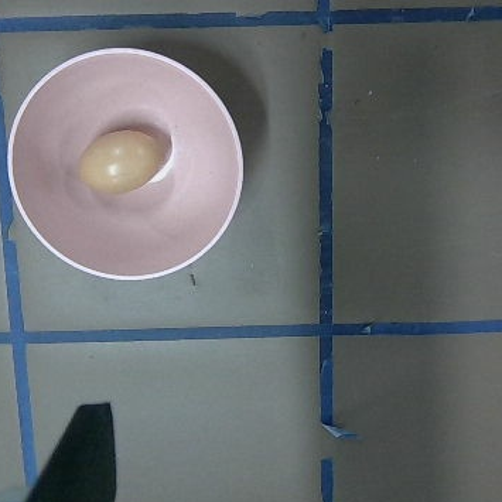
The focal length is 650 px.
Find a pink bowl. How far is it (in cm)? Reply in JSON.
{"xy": [149, 231], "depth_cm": 46.6}
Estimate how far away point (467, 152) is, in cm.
48.5
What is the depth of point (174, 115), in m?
0.467
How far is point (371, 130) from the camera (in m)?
0.481
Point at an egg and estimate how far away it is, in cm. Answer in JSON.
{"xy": [120, 160], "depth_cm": 44.6}
